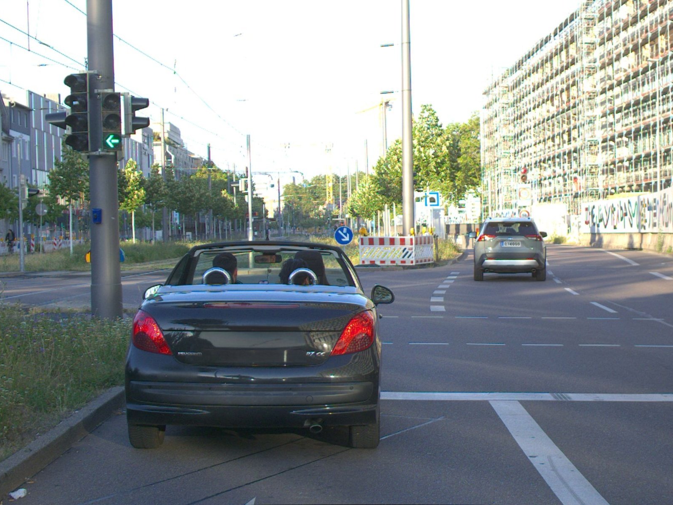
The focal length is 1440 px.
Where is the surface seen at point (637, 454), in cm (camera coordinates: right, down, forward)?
(199, 133, 951)

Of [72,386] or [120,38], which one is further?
[120,38]

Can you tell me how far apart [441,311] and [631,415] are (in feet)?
42.5

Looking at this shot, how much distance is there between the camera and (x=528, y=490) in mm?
8255

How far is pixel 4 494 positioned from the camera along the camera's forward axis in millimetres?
7721

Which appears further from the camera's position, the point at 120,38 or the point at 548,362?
the point at 120,38

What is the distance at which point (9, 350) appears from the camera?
12.9m

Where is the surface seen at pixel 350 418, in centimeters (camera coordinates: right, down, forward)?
(9, 104, 907)

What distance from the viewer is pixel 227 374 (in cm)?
903

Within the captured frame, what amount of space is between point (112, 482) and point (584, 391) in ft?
19.0

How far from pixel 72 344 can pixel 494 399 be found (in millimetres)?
4303

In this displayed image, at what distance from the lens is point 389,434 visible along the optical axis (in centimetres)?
944

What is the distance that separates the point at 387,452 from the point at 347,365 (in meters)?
0.70

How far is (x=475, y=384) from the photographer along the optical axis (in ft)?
43.9

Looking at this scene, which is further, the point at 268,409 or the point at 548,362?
the point at 548,362

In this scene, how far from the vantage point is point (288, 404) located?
8.99m

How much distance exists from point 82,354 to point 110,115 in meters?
7.00

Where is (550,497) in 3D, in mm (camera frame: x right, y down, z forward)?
(1191, 1351, 7988)

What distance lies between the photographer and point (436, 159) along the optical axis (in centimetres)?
5270

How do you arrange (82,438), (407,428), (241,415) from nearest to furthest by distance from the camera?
(241,415)
(82,438)
(407,428)

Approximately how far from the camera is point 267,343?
9.08 metres

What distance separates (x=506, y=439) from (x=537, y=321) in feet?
38.6

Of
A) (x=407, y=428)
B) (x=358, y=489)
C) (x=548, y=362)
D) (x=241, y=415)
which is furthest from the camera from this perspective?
(x=548, y=362)
